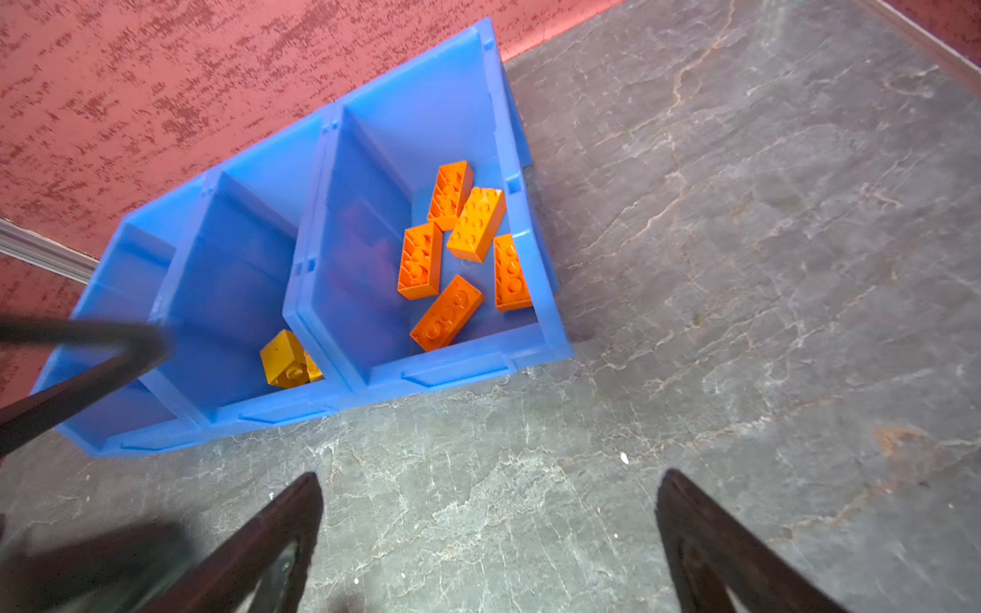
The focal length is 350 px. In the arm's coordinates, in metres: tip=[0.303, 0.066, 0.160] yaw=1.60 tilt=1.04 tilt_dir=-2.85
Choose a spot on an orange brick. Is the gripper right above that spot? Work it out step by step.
Orange brick: at (458, 303)
Going straight down, the gripper lands at: (578, 499)
Error right in the image ≈ -0.077 m
Error up in the image ≈ 0.138 m
Image right, in the arm's axes = (cos(yaw), sin(yaw)) = (cos(1.60), sin(1.60)) = (-0.029, 1.000)
Image up, in the arm's axes = (-sin(yaw), cos(yaw)) = (-1.000, -0.029)
Move = error right * image right + error up * image up = -0.077 * (-0.029, 1.000) + 0.138 * (-1.000, -0.029) = (-0.136, -0.081) m
Goal = tip + move = (0.303, 0.066) + (-0.136, -0.081) = (0.167, -0.015) m
Distance to move = sqrt((-0.136)^2 + (-0.081)^2) = 0.158 m
Lined up (within 0.02 m)? 0.158 >= 0.02, so no
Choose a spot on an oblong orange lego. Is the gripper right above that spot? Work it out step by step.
Oblong orange lego: at (420, 266)
Going straight down, the gripper lands at: (578, 499)
Error right in the image ≈ -0.109 m
Error up in the image ≈ 0.174 m
Image right, in the arm's axes = (cos(yaw), sin(yaw)) = (cos(1.60), sin(1.60)) = (-0.029, 1.000)
Image up, in the arm's axes = (-sin(yaw), cos(yaw)) = (-1.000, -0.029)
Move = error right * image right + error up * image up = -0.109 * (-0.029, 1.000) + 0.174 * (-1.000, -0.029) = (-0.171, -0.114) m
Goal = tip + move = (0.303, 0.066) + (-0.171, -0.114) = (0.132, -0.048) m
Distance to move = sqrt((-0.171)^2 + (-0.114)^2) = 0.206 m
Lined up (within 0.02 m)? 0.206 >= 0.02, so no
